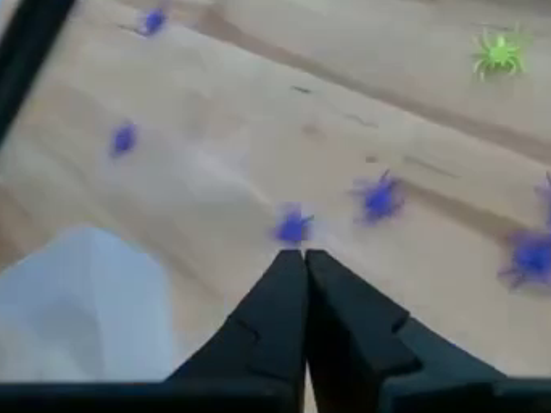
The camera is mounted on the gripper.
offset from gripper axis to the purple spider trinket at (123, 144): 12 centimeters left, 7 centimeters down.
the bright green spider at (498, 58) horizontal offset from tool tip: 12 centimeters right.
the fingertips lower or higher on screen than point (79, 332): Higher.
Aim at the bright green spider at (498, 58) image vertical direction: Up.
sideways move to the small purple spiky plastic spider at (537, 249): 12 centimeters right.
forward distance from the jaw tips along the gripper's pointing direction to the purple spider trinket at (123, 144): 32 centimeters.
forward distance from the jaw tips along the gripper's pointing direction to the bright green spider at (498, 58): 19 centimeters.
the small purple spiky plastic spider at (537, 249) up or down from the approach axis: Down.
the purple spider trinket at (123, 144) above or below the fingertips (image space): Above.
